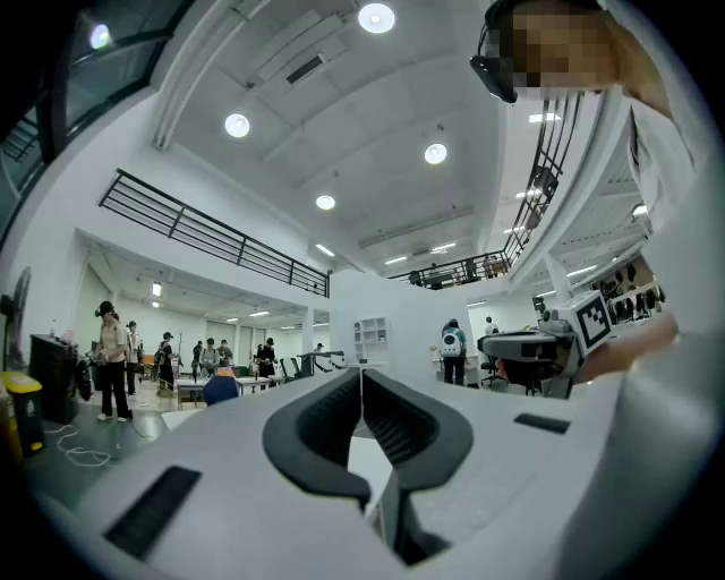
The camera depth at point (x=395, y=249) is 24 feet.
From point (x=373, y=201) to point (x=497, y=245) it is 18 feet.
As the crow flies, point (x=395, y=249) to point (x=475, y=263) is 11 feet.
The camera sees point (x=368, y=249) at a depth of 24 feet.
Between point (x=373, y=201) and point (x=497, y=245), the one closer to the camera is point (x=373, y=201).
The estimated depth of point (x=475, y=263) from the camera is 17 feet.
Point (x=222, y=219) and point (x=339, y=282) differ in depth, and the closer of them is point (x=222, y=219).
